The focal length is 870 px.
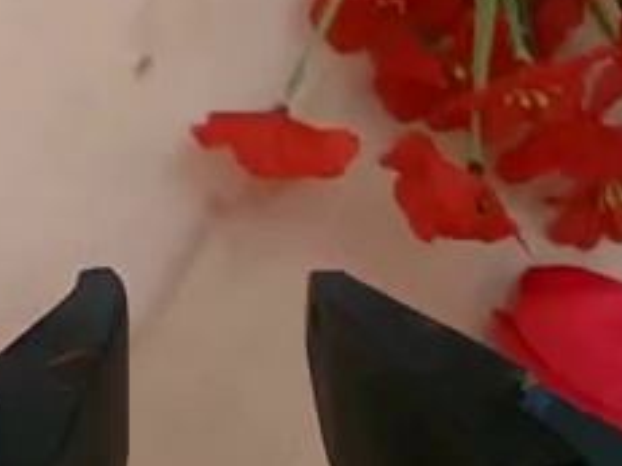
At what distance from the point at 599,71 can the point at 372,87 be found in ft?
0.170

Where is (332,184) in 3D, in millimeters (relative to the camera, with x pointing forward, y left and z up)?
(224, -4, 12)

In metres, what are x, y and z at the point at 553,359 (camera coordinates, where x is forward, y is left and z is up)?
(0.213, -0.053, -0.028)

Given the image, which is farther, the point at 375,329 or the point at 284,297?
the point at 284,297

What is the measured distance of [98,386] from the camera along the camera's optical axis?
0.077 m

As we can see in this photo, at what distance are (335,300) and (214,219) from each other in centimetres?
11.7

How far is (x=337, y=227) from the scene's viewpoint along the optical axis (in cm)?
22.3

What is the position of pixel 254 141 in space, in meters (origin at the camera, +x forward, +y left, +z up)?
(0.208, 0.014, 0.022)

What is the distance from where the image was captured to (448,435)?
2.87 inches

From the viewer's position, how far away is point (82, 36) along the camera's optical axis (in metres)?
0.207

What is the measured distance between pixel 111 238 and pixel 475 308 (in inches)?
3.66

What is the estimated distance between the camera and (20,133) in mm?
200

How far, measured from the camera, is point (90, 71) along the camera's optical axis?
207 mm

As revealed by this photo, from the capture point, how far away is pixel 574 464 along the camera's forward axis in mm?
67

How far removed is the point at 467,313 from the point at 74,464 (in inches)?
6.82

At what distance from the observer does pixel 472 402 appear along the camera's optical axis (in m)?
0.076

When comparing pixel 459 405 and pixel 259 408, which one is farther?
pixel 259 408

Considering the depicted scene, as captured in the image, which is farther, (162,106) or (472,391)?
(162,106)

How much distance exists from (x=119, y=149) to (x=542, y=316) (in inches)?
4.14

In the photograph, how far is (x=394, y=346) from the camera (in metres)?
0.086
